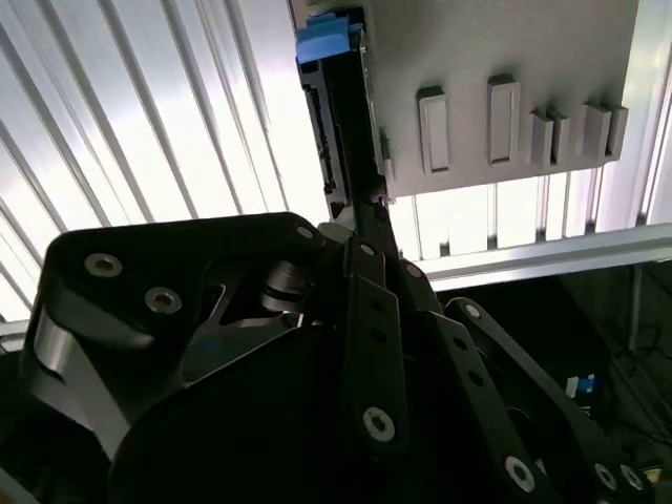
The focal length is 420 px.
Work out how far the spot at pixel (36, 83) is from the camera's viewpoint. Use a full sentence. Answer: The estimated depth of the spot at pixel (36, 83) from the camera is 29.1 cm.
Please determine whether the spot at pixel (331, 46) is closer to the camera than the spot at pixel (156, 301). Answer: nope
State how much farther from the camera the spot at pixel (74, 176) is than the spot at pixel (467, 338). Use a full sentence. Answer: The camera's distance to the spot at pixel (74, 176) is greater than its distance to the spot at pixel (467, 338) by 22.9 cm.
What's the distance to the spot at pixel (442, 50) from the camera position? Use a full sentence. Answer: The spot at pixel (442, 50) appears at a camera distance of 26.4 cm.
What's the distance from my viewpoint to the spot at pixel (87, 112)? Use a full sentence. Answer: The z-distance from the camera to the spot at pixel (87, 112) is 30.1 cm.
